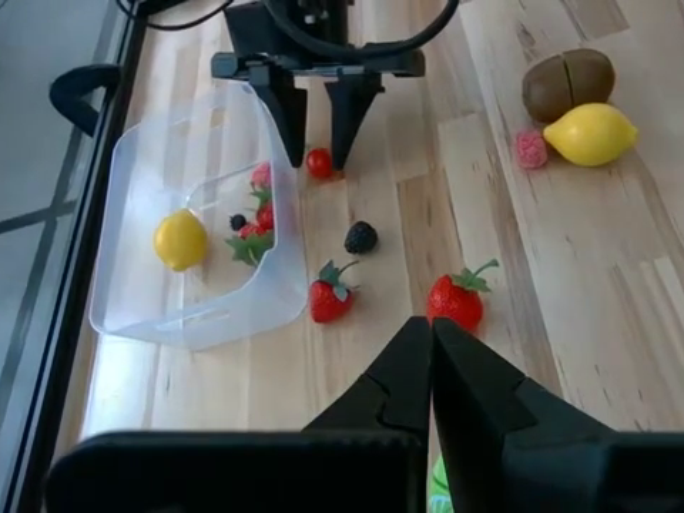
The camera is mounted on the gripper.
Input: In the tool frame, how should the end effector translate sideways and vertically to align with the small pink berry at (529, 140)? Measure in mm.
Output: Right by 88 millimeters, up by 23 millimeters
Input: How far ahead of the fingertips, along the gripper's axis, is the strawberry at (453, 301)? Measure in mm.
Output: 171 millimeters
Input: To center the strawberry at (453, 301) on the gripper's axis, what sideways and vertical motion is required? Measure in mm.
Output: Right by 26 millimeters, down by 69 millimeters
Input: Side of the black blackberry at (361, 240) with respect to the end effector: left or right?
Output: Left
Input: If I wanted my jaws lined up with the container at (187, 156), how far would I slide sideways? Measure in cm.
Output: Left by 22.6 centimeters
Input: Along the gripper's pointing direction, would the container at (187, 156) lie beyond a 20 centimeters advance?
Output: Yes
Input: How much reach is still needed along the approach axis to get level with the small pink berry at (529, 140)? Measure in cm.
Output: 25.6 centimeters
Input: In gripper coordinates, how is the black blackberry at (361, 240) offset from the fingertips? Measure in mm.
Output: Left by 37 millimeters, down by 49 millimeters, forward by 238 millimeters
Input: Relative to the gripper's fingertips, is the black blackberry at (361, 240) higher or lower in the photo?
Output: Higher
